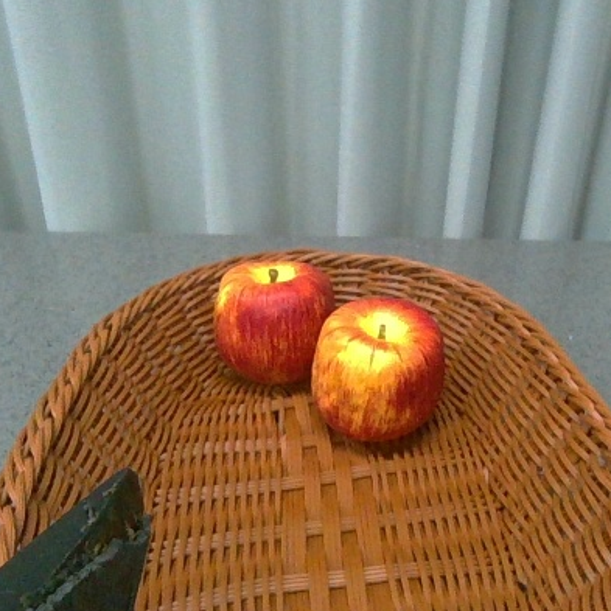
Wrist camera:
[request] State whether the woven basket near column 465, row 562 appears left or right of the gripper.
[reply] Right
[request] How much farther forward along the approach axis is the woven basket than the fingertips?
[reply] 103 mm
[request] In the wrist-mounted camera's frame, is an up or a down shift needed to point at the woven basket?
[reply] Down
